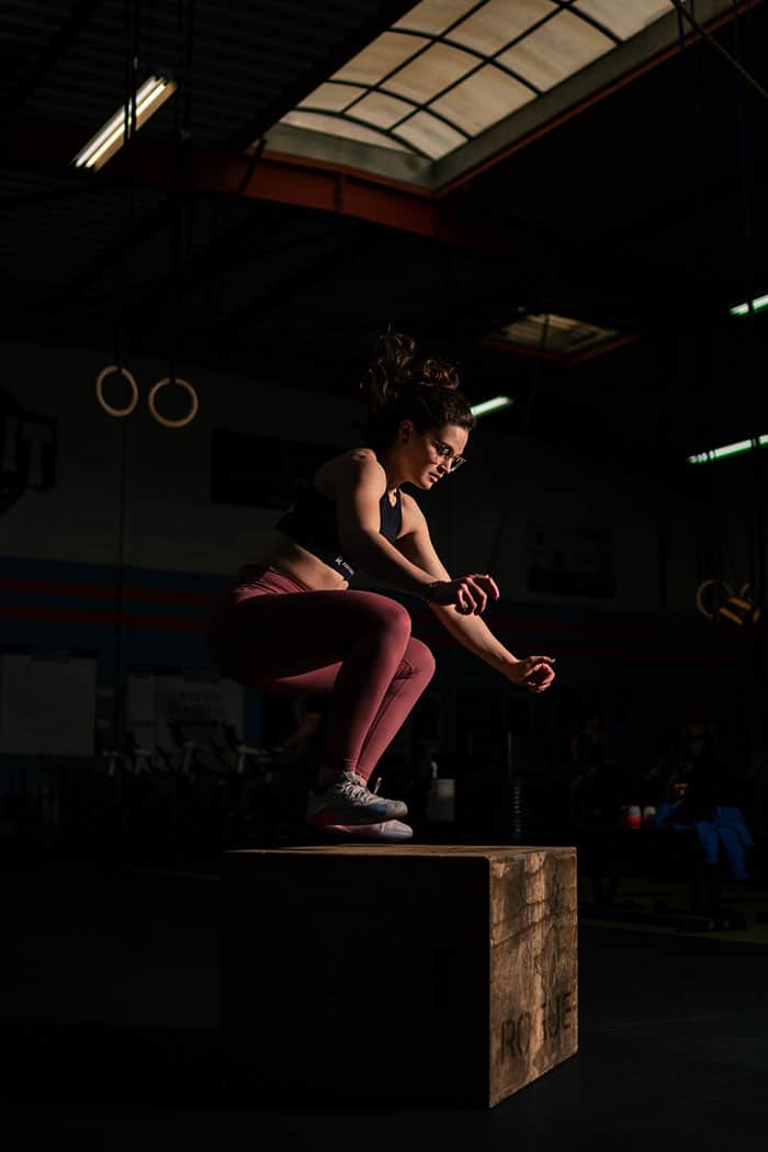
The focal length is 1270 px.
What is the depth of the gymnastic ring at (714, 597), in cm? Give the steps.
Edges: (712, 579), (712, 620)
Actual span ≈ 25.2 cm
Apparent span = 620 - 579 = 41 px
Depth = focal length * actual span / apparent span = 1270 * 25.2 / 41 = 780.6 cm
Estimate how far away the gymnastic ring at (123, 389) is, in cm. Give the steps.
Edges: (117, 364), (117, 419)
Actual span ≈ 30.1 cm
Apparent span = 419 - 364 = 55 px
Depth = focal length * actual span / apparent span = 1270 * 30.1 / 55 = 695.0 cm
